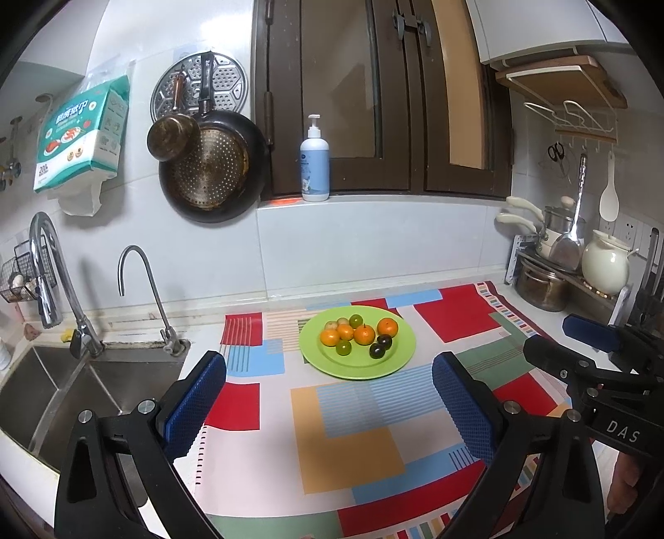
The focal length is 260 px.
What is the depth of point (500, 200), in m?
0.652
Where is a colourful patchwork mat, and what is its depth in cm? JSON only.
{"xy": [353, 448], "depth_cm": 28.2}
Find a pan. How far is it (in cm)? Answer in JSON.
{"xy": [212, 166], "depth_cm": 39.1}
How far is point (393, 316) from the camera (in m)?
0.528
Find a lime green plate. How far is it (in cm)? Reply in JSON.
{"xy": [399, 361], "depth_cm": 41.0}
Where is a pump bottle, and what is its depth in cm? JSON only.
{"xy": [314, 166], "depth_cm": 47.5}
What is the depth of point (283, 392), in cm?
37.5
